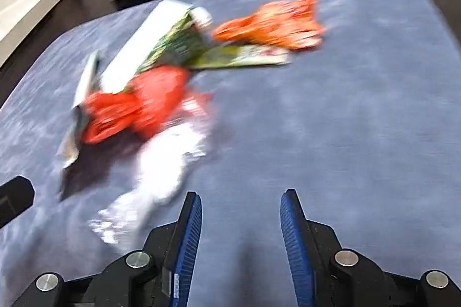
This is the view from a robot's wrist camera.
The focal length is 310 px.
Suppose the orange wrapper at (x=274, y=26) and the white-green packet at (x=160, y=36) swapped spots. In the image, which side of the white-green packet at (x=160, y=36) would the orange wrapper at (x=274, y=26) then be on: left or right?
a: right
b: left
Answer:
b
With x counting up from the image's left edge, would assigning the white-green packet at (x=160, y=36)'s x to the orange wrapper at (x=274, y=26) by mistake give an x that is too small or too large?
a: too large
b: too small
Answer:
b
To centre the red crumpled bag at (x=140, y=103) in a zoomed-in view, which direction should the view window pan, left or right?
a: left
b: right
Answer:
a
